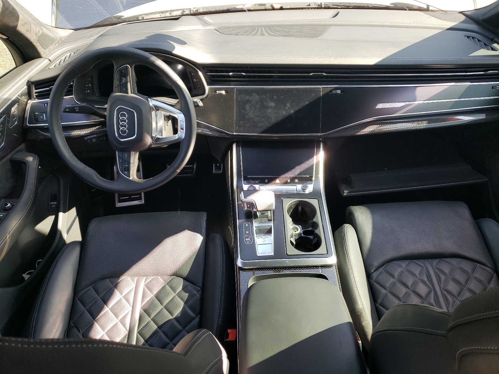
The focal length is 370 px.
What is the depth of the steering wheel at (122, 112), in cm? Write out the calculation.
Endpoints: (47, 120), (196, 120)
Physical size ≈ 38.9 cm
Apparent size = 196 − 47 = 149 px
Distance = focal length × physical size / apparent size = 370 × 38.9 / 149 = 96.6 cm
